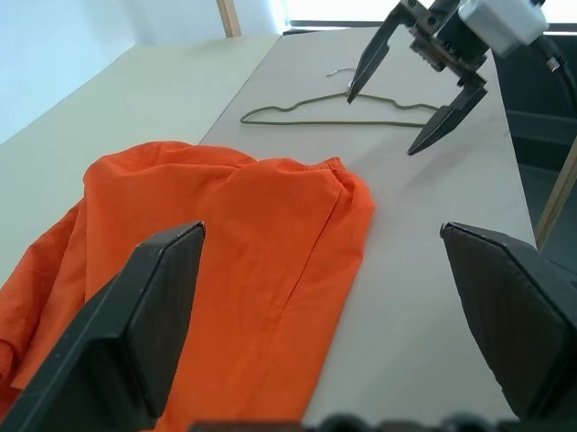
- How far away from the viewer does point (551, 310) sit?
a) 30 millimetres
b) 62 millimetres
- b) 62 millimetres
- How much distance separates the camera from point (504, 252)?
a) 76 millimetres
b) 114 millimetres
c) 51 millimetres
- a) 76 millimetres
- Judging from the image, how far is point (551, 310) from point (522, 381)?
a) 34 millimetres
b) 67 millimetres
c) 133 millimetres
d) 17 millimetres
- d) 17 millimetres
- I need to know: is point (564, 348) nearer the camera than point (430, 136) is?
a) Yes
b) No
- a) Yes
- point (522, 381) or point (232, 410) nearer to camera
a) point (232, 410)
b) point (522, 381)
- b) point (522, 381)
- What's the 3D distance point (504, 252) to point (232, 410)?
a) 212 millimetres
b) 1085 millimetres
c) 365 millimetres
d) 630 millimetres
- a) 212 millimetres
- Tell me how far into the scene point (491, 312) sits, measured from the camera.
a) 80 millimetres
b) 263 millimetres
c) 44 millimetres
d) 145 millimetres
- a) 80 millimetres
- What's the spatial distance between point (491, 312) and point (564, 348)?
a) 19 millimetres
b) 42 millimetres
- a) 19 millimetres
